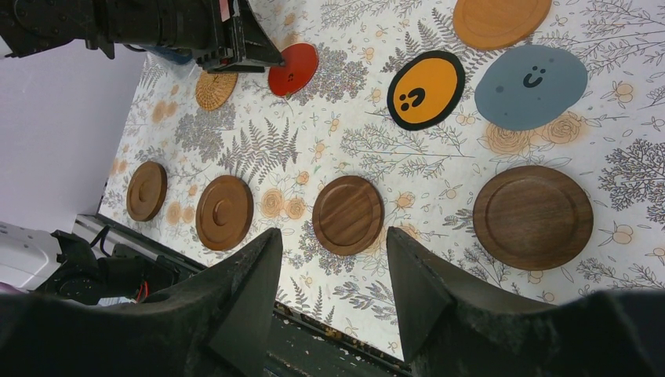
which is further from the gripper's fingertips, the dark wooden coaster at column 532, row 216 or the orange black-rimmed coaster at column 425, row 89? give the object's name.
Answer:
the orange black-rimmed coaster
If the robot picked up the orange black-rimmed coaster at column 425, row 89, would it need to carry it left or right to reach the grey-blue coaster at column 532, row 86?
Answer:
right
Compared to the dark wooden coaster at column 532, row 216, is the grey-blue coaster at column 532, row 86 down or up on screen?
Answer:
up
